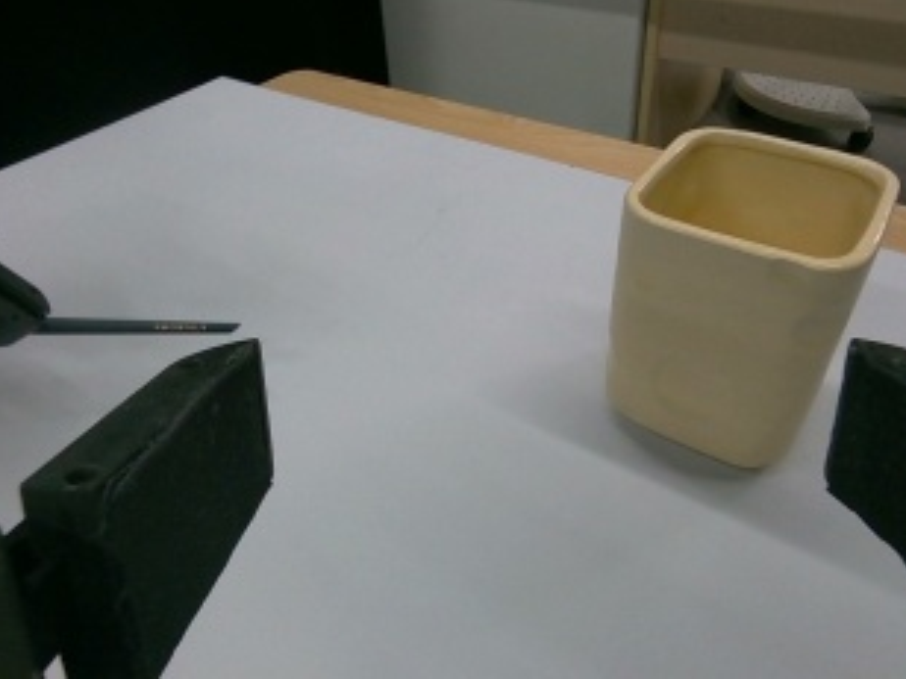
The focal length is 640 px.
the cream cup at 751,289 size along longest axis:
5.1 in
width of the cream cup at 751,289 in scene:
3.1 in
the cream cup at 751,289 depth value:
8.0 in
